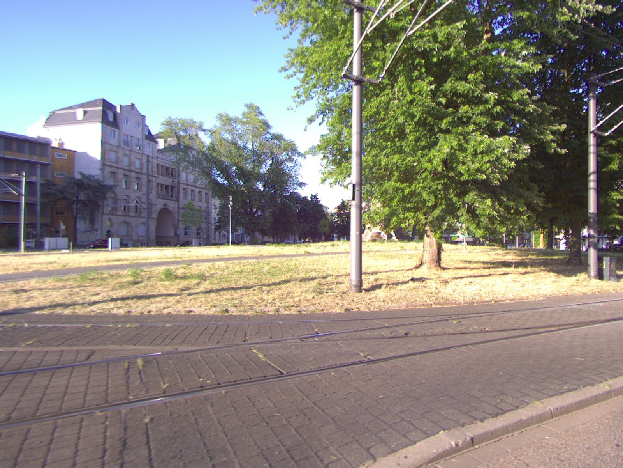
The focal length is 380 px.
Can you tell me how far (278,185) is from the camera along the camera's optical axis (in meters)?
62.0

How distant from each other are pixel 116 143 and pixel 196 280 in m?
67.8

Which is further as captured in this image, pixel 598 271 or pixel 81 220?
pixel 81 220

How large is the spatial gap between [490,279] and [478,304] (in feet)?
10.4

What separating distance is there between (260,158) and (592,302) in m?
54.8

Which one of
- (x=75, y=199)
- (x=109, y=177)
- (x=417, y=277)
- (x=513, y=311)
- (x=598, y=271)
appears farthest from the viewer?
(x=109, y=177)

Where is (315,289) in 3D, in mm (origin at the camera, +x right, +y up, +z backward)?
(109, -1253, -9063)

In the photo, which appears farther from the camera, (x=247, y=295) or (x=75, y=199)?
(x=75, y=199)

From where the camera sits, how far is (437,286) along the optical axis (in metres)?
9.93

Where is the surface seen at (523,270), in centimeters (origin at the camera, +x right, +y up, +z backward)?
(786, -129, -1395)

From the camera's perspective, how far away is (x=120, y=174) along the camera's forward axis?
69.9 meters

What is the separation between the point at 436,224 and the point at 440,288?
2.43 m

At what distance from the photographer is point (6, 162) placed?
5927cm

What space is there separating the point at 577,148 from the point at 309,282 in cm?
1475

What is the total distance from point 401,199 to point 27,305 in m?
10.7

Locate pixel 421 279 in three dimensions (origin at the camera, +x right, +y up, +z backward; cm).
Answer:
(313, -123, -1074)

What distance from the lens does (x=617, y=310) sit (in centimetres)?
790

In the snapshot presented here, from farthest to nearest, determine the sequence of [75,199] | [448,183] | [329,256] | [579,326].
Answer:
[75,199] → [329,256] → [448,183] → [579,326]

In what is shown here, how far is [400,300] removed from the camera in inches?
333

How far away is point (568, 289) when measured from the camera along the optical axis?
10753mm

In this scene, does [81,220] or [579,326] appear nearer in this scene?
[579,326]

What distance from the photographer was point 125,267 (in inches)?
546

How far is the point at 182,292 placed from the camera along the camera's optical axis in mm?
9266
